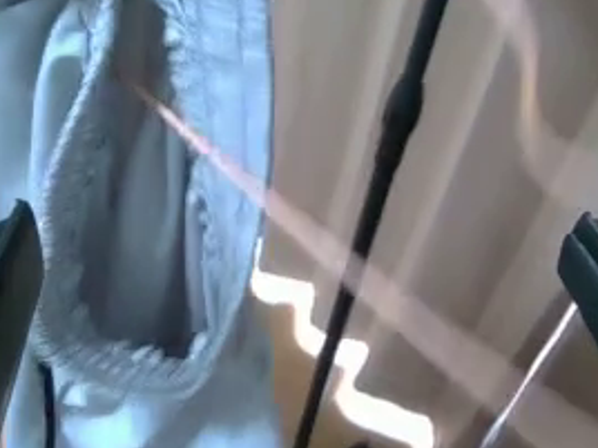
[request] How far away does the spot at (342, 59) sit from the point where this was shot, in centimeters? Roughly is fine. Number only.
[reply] 107
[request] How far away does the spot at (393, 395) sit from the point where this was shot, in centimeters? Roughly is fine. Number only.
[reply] 131
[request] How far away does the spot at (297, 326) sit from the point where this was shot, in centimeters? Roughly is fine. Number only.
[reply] 147
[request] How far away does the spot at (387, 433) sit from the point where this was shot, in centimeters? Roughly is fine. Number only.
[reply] 131
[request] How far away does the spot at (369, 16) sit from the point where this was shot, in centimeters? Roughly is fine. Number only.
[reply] 100
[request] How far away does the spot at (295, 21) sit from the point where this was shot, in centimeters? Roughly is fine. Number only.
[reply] 110
